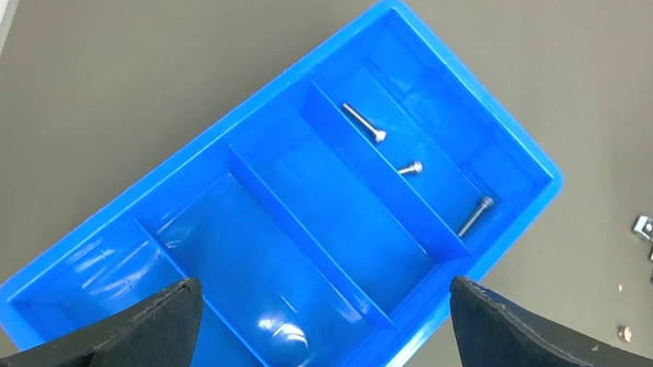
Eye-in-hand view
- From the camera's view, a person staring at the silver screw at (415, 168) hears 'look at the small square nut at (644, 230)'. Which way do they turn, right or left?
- Right
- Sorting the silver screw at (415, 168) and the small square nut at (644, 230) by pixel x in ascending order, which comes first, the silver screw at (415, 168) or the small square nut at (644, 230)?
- The silver screw
